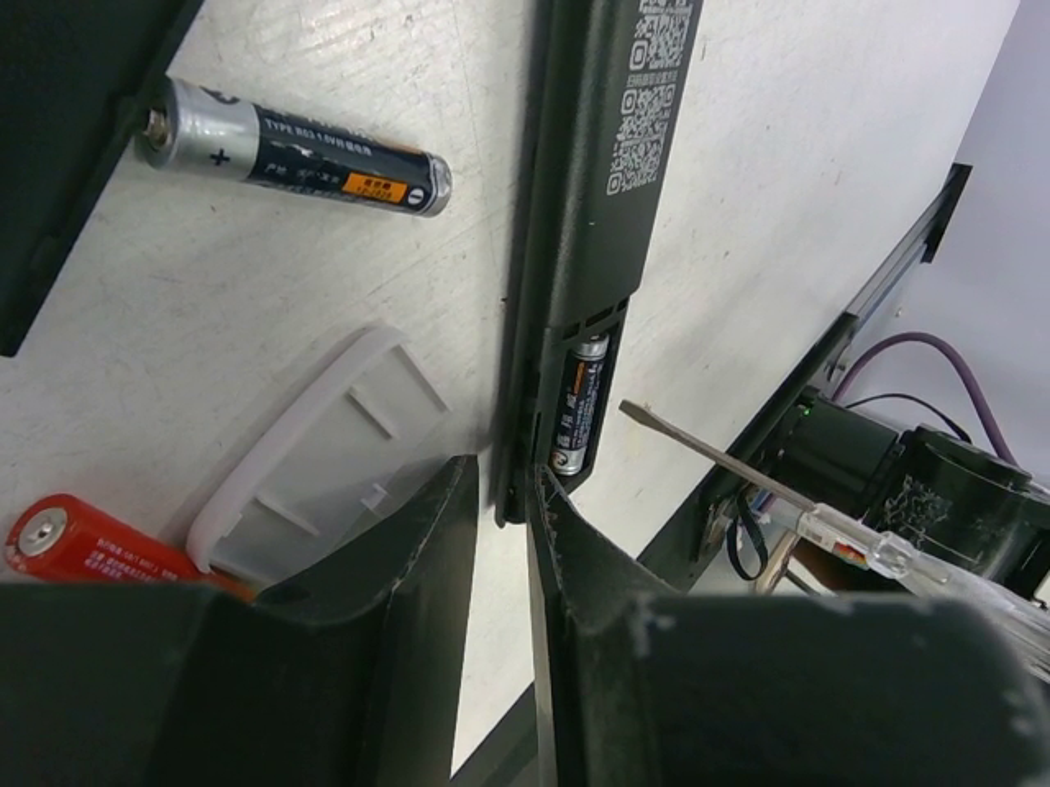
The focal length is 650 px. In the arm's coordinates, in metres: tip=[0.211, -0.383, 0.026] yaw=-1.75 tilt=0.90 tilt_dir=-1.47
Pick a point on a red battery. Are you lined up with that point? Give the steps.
Red battery: at (63, 540)
Spot straight below the gripper: (469, 456)
Gap right in the picture ≈ -0.076 m
Gap up in the picture ≈ 0.043 m (measured parallel to the ground, though from here the point appears below the landing spot)
Picture right, in the arm's axes = (cos(yaw), sin(yaw)) = (cos(-1.75), sin(-1.75)) = (-0.178, -0.984)
Picture up, in the arm's axes = (-sin(yaw), cos(yaw)) = (0.984, -0.178)
Move = gap right · picture right + gap up · picture up = -0.076 · (-0.178, -0.984) + 0.043 · (0.984, -0.178) = (0.056, 0.067) m
Target = tip + move = (0.211, -0.383) + (0.056, 0.067) = (0.267, -0.316) m
Distance to move = √(0.056² + 0.067²) = 0.087 m
Lined up (within 0.02 m)? 0.087 ≥ 0.02, so no
